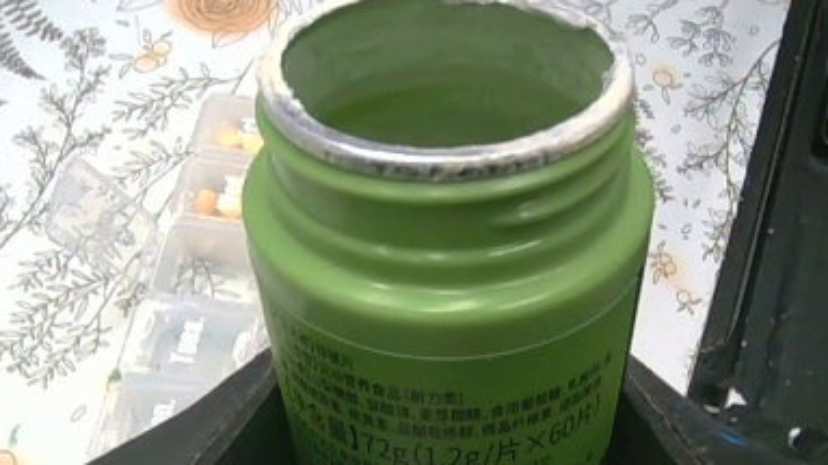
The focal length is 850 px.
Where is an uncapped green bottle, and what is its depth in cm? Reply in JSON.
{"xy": [448, 280], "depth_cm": 8.5}
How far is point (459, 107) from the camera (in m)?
0.114
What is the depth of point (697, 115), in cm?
36.3
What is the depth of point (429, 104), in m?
0.113
